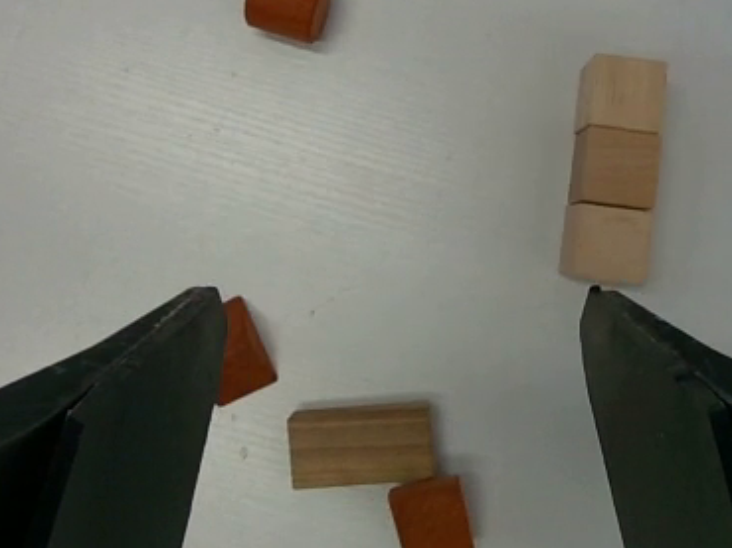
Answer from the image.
Input: If this photo were rotated 90 degrees counterclockwise, would the tan block near (606, 250) end up nearer the bottom or top?
1) bottom
2) top
Output: 2
Input: Is less or more of the tan block near (606, 250) found on the photo's right half than on its left half?
1) less
2) more
Output: 2
